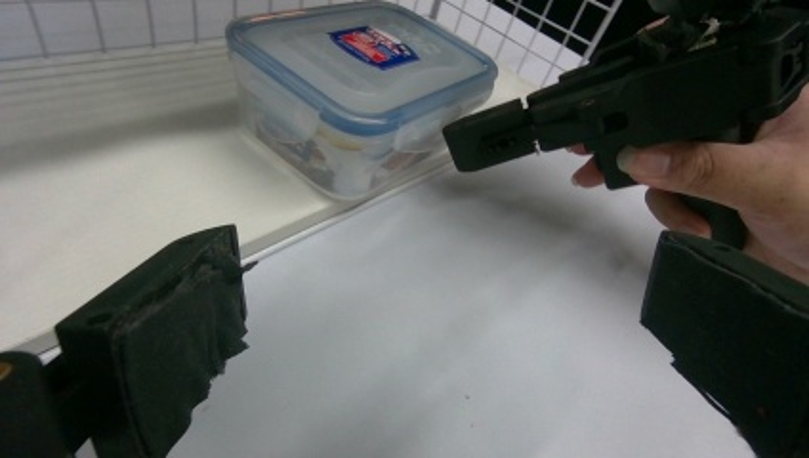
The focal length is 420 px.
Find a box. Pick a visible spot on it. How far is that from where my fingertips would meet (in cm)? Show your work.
Where the fingertips would meet: pixel (439, 256), depth ≈ 11.4 cm
Box: pixel (357, 77), depth ≈ 18.0 cm
Forward = object depth - fingertip depth = 18.0 - 11.4 = 6.6 cm
Right of the fingertips ≈ -3.0 cm
Down from the fingertips ≈ -7.4 cm
Distance = sqrt(forward^2 + right^2 + down^2) = sqrt(6.6^2 + (-3.0)^2 + (-7.4)^2) = 10.4 cm
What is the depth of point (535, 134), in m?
0.19
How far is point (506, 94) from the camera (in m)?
0.34
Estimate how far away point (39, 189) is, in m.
0.16
